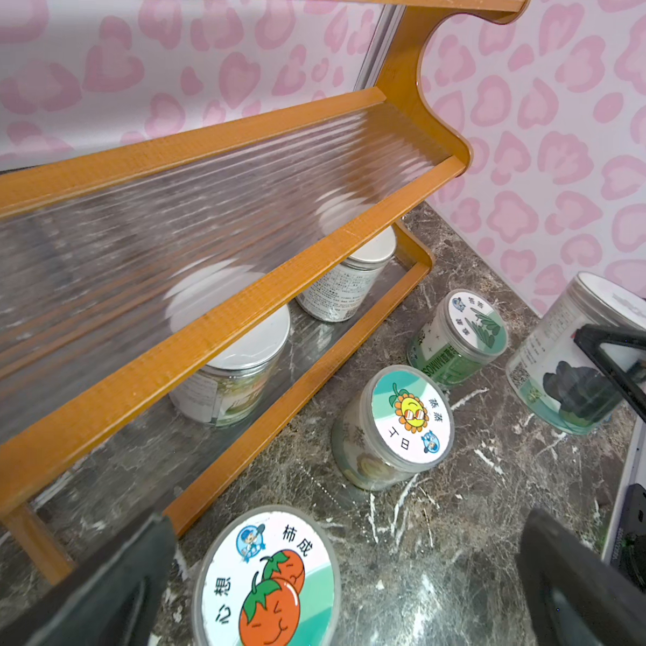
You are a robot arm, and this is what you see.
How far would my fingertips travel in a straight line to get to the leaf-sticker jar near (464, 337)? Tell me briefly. Something like 309 millimetres.
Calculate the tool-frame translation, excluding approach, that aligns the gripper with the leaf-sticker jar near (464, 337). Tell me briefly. Move 126 millimetres right and 95 millimetres down.
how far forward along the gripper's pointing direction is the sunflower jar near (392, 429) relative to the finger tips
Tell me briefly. I'd say 158 millimetres.
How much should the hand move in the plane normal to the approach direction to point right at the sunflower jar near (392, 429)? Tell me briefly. The gripper should go 39 millimetres right and 113 millimetres down.
